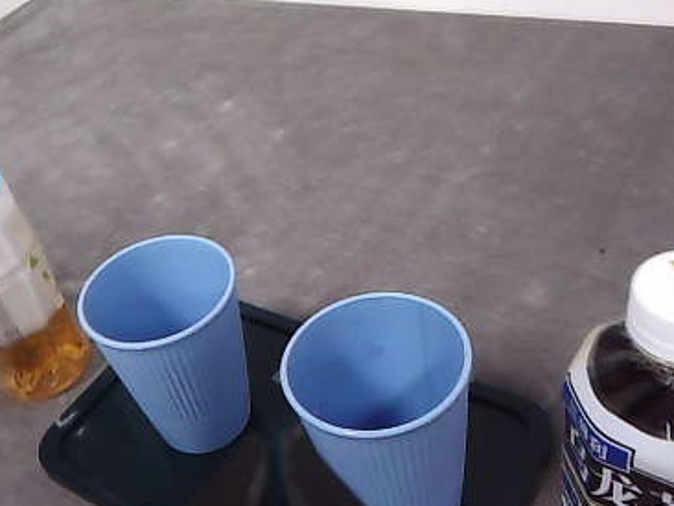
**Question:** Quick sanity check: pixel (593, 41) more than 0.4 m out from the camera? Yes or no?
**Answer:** Yes.

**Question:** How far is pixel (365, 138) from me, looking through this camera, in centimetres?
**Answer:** Maybe 68.6 cm.

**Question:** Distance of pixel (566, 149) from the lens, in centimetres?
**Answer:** Estimated at 63.1 cm.

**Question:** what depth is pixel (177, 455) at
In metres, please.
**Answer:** It's about 0.470 m away.

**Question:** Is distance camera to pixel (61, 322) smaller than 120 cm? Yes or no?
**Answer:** Yes.

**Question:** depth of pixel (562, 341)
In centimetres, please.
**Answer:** Depth: 49.6 cm.

